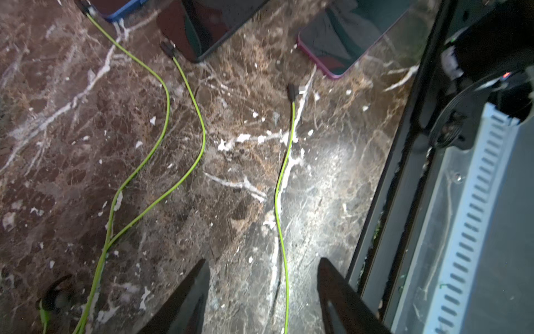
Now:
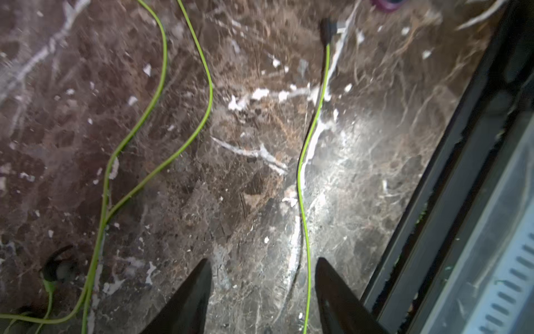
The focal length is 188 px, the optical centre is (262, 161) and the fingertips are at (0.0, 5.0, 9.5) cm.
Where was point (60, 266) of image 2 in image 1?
[58, 295]
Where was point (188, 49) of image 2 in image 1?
[186, 104]
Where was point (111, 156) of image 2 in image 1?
[117, 190]
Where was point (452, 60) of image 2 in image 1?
[384, 112]
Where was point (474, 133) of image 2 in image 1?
[406, 164]
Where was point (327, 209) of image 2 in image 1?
[300, 229]
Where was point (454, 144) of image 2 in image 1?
[394, 173]
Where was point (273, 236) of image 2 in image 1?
[256, 256]
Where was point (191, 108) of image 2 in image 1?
[187, 149]
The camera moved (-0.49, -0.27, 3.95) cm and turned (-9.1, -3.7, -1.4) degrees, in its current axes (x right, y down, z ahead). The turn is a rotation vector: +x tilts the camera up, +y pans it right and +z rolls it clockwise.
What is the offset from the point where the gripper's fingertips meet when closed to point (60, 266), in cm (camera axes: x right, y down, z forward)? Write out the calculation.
In image 1: (58, 295)
Lens distortion: small
Corrected for the turn = (58, 295) rotated by (9.1, 3.7, 1.4) degrees = (96, 244)
Shift in x = 96 - 60 = 36 px
Pixels from centre = 96 - 262 = -166 px
Depth = (focal length × move right - pixels from centre × move ahead) / shift = (188 × (-0.49) - (-166) × 3.95) / 36 = (-92.12 - (-655.7)) / 36 = 563.58 / 36 = 15.7 cm
Right of the camera ≈ -17.0 cm
Down from the camera ≈ 8.2 cm
Offset = (right, down, depth) - fingertips = (-17.0, 8.2, 15.7) - (0.0, 5.0, 9.5) = (-17.0, 3.2, 6.2) cm
Between the fingers? no
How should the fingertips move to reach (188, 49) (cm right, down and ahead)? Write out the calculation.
In image 1: (186, 104)
Lens distortion: small, but non-square pixels can throw off triangulation
Depth ≈ 16.2 cm
Right of the camera ≈ -6.4 cm
Down from the camera ≈ -9.1 cm
Offset = (right, down, depth) - fingertips = (-6.4, -9.1, 16.2) - (0.0, 5.0, 9.5) = (-6.4, -14.1, 6.7) cm
Between the fingers? no
